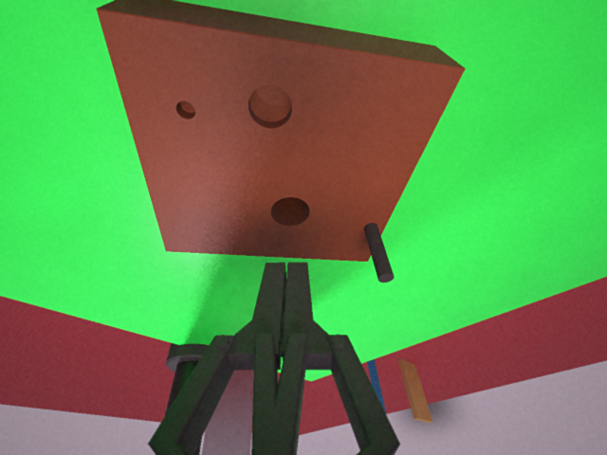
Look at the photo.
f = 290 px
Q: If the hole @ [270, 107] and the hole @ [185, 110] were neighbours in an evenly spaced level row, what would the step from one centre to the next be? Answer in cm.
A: ~4.5 centimeters.
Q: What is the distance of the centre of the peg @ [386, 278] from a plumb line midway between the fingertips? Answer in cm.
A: ~8.0 centimeters.
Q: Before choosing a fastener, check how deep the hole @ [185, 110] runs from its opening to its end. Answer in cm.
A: ~0.8 centimeters.
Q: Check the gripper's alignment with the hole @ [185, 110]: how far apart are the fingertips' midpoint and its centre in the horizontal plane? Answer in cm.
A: ~7.0 centimeters.
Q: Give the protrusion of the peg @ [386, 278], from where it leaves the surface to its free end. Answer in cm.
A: ~4.7 centimeters.
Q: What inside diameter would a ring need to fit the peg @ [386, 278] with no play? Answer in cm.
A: ~1.1 centimeters.
